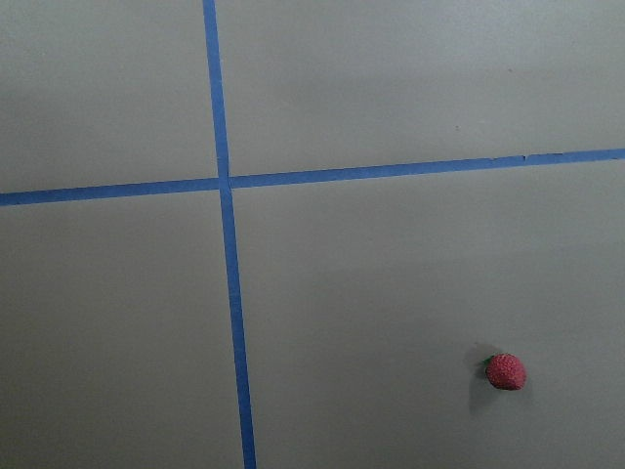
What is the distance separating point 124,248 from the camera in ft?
1.200

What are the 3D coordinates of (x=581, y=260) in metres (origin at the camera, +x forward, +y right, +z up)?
(0.411, 0.244, -0.021)

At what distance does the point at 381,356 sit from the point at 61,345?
26.1cm

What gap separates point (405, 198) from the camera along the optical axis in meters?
0.392

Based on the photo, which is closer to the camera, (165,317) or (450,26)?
(165,317)

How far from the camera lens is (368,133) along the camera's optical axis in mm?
388

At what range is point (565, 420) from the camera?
16.15 inches

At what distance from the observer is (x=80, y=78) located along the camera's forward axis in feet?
1.189

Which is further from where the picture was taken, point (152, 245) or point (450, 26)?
point (450, 26)

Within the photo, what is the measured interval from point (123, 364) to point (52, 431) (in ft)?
0.248

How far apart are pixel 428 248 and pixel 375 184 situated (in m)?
0.072

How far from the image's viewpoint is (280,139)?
37.9cm

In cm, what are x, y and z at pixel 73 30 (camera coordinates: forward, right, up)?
(36.2, -19.1, 16.5)

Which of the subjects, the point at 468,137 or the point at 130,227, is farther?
the point at 468,137

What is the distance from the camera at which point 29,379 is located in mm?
358

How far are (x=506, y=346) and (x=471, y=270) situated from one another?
0.248 feet

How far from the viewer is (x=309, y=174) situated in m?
0.382

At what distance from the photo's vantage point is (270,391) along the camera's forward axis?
379mm

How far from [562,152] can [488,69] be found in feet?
0.328

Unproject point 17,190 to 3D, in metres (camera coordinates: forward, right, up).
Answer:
(0.357, -0.233, 0.037)

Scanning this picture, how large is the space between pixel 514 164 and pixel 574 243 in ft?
0.300
